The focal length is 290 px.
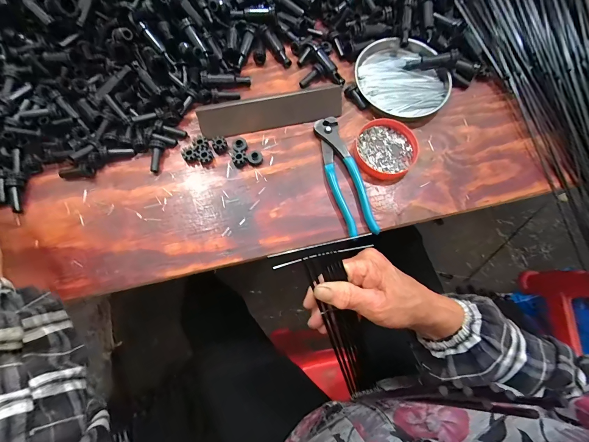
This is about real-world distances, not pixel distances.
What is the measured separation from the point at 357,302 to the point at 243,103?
0.997 ft

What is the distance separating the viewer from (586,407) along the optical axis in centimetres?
21.8

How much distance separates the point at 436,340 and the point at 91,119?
18.80 inches

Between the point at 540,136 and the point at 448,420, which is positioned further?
the point at 540,136

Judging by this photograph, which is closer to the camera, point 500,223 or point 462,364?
point 462,364

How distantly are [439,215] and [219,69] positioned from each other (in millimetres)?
358

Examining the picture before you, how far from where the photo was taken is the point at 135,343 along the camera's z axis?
1019 millimetres

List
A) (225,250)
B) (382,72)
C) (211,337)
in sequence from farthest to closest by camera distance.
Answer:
(211,337), (382,72), (225,250)

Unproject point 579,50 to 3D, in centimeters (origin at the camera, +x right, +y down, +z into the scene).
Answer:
(40.9, -24.5, 41.2)

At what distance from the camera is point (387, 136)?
394mm

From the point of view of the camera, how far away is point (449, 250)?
113.3 centimetres

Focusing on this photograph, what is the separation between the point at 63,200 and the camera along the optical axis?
1.144 ft

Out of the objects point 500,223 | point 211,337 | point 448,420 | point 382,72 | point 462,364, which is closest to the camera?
point 448,420

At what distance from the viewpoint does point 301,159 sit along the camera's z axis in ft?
1.254

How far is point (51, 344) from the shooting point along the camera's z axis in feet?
0.788

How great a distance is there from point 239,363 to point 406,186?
40.8cm

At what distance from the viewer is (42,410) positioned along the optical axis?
0.207 meters

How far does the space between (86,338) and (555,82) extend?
1252 millimetres

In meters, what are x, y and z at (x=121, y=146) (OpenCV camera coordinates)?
(-0.216, -0.093, 0.359)

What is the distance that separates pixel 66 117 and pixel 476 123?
0.562 m

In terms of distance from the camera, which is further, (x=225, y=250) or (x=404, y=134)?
(x=404, y=134)

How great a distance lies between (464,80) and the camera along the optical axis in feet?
1.402

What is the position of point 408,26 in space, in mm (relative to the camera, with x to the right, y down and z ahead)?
(167, -285, 421)
